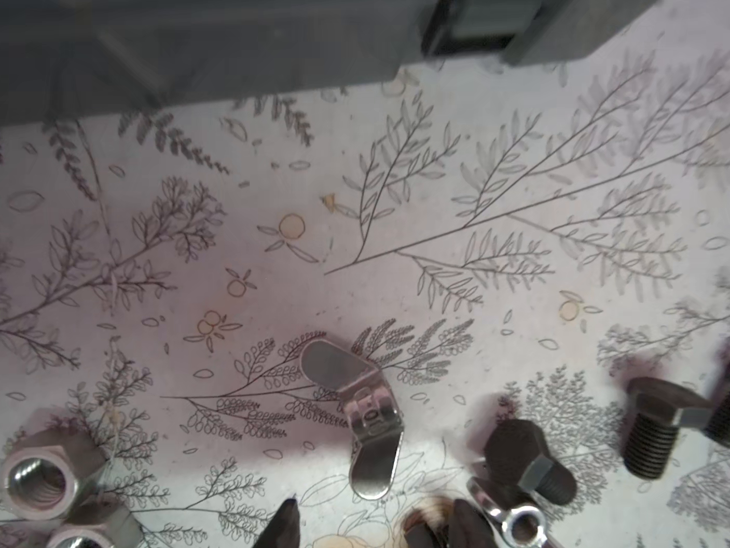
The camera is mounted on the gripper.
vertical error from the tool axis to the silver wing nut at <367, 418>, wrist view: Up 0.9 centimeters
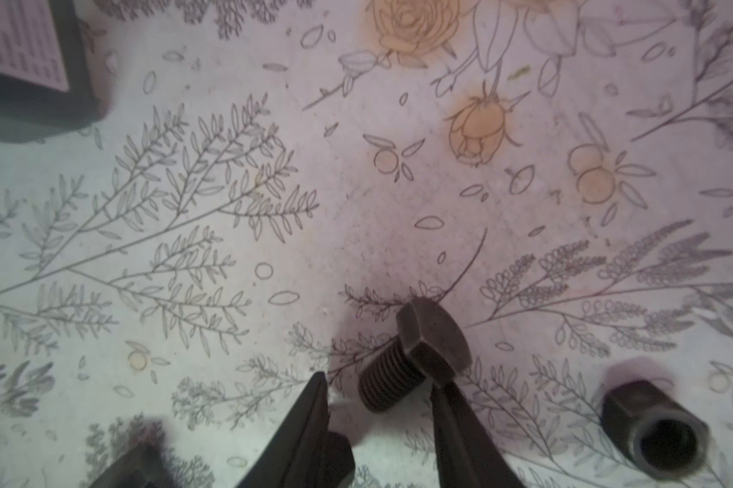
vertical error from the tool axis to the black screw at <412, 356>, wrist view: Up 1.9 centimeters
